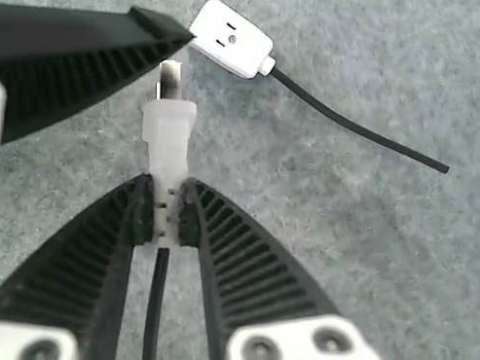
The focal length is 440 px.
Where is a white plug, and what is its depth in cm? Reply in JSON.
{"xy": [227, 38], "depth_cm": 27.9}
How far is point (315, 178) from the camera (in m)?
0.298
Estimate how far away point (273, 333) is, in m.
0.075
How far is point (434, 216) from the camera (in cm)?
30.9
